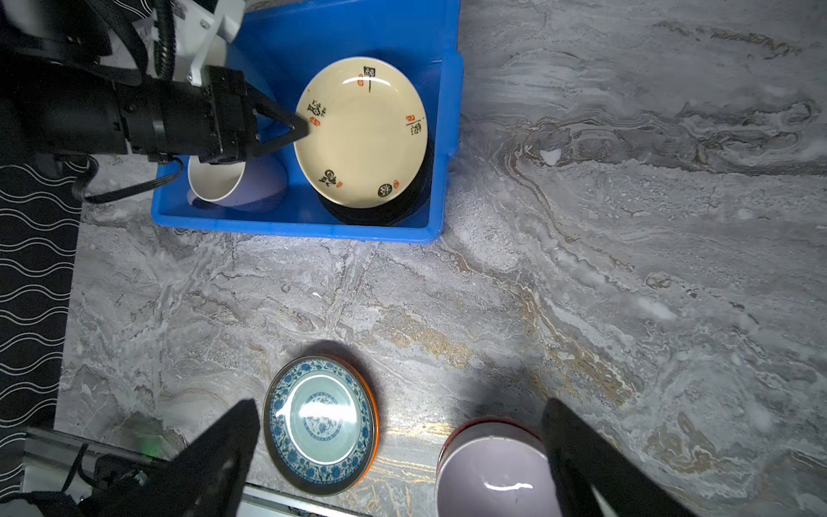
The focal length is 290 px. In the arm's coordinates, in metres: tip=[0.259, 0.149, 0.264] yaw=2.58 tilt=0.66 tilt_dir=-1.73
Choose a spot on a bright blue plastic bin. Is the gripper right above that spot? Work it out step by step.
Bright blue plastic bin: at (294, 38)
Spot straight below the gripper: (459, 327)
Offset right in the image ~ -0.187 m
Offset up in the image ~ 0.333 m
Image right, in the arm's axes = (cos(yaw), sin(yaw)) = (cos(2.58), sin(2.58)) = (-0.846, 0.533)
Image up, in the arm's axes = (-sin(yaw), cos(yaw)) = (-0.533, -0.846)
Move = offset right * image right + offset up * image up = -0.187 * (-0.846, 0.533) + 0.333 * (-0.533, -0.846) = (-0.019, -0.381) m
Target = tip + move = (0.259, 0.149) + (-0.019, -0.381) = (0.240, -0.232) m
Length of the move = sqrt((-0.019)**2 + (-0.381)**2) = 0.381 m
Lined up (within 0.02 m)? 0.381 >= 0.02, so no
